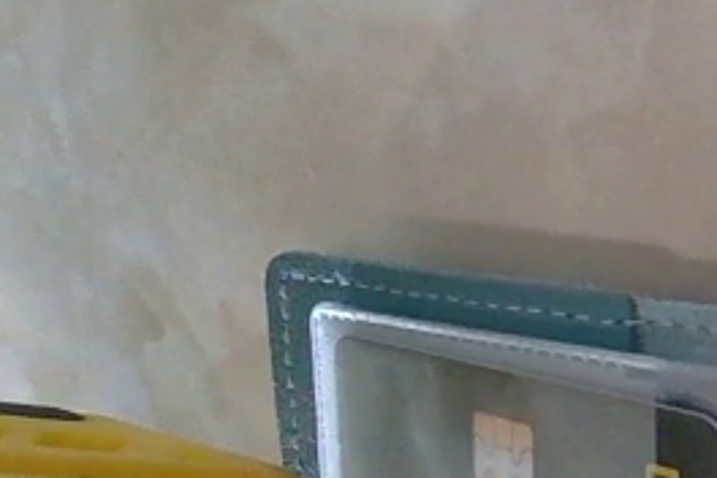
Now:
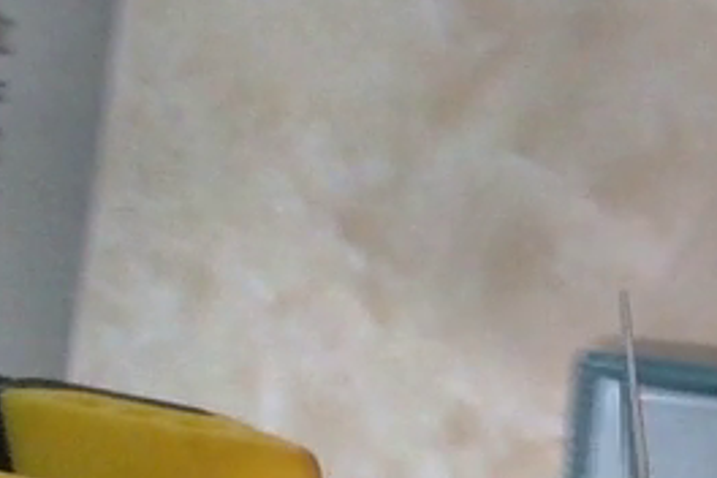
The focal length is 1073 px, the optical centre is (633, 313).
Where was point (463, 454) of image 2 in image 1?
[156, 348]
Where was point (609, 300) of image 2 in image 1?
[370, 73]
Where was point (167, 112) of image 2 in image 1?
out of view
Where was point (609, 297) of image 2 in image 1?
[369, 68]
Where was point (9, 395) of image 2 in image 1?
moved
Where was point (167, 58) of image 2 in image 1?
out of view
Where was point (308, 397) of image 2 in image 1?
out of view
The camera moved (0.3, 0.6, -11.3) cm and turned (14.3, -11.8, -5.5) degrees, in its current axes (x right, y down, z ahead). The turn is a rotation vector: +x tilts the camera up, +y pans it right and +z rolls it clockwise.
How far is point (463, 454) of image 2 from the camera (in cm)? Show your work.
Match in image 1: (156, 348)
Lens distortion: small
Without the rotation = (156, 348) rotated by (-14.3, 11.8, 5.5) degrees = (377, 578)
Disparity in y = 578 - 454 = 124 px
Pixels from centre = 578 - 313 = 265 px
Depth = (focal length · move down - pixels from centre · move ahead) / disparity = (1073 · 0.6 - 265 · (-11.3)) / 124 = (643.8 - (-2994.5)) / 124 = 3638.3 / 124 = 29.3 cm
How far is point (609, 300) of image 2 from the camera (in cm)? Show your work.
Match in image 1: (370, 73)
Lens distortion: small
Without the rotation = (370, 73) rotated by (-14.3, 11.8, 5.5) degrees = (611, 335)
Disparity in y = 335 - 300 = 35 px
Pixels from centre = 335 - 313 = 22 px
Depth = (focal length · move down - pixels from centre · move ahead) / disparity = (1073 · 0.6 - 22 · (-11.3)) / 35 = (643.8 - (-248.6)) / 35 = 892.4 / 35 = 25.5 cm
